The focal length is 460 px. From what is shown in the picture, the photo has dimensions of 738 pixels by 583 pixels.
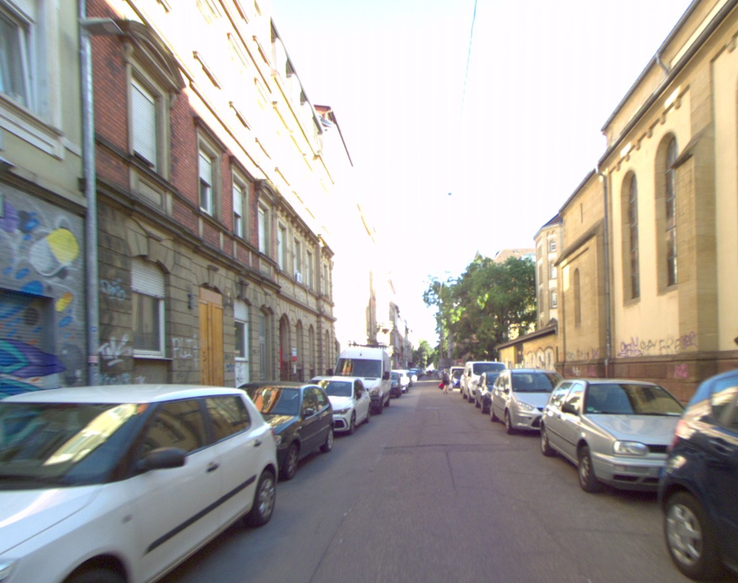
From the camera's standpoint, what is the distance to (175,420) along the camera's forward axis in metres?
3.78

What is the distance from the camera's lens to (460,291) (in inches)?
1763

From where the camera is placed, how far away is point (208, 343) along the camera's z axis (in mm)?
12571

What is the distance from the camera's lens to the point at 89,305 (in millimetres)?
7979

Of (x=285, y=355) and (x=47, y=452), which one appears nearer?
(x=47, y=452)

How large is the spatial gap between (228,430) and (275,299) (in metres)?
13.8

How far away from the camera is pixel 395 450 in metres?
9.39

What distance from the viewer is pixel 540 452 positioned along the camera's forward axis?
300 inches

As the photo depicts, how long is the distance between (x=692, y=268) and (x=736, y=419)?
914 centimetres

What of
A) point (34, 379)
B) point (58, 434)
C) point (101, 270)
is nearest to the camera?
point (58, 434)

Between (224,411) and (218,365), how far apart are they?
8.94 metres

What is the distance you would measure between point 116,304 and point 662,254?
13597mm

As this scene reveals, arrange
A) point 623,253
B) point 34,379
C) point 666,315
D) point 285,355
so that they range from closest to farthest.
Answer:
point 34,379, point 666,315, point 623,253, point 285,355

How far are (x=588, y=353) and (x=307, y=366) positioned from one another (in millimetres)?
12438

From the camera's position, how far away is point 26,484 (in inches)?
150

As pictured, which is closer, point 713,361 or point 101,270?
point 101,270

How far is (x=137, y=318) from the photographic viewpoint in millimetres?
10800

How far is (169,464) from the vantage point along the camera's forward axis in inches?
140

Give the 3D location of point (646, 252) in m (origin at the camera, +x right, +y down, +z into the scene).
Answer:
(8.54, -1.18, 13.64)

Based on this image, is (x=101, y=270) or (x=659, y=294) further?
(x=659, y=294)

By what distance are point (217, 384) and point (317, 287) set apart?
12393 millimetres

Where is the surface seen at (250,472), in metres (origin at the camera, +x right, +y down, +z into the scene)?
(-1.13, 1.77, 4.41)

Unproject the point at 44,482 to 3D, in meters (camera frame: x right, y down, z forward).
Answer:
(-2.56, 1.54, 3.80)
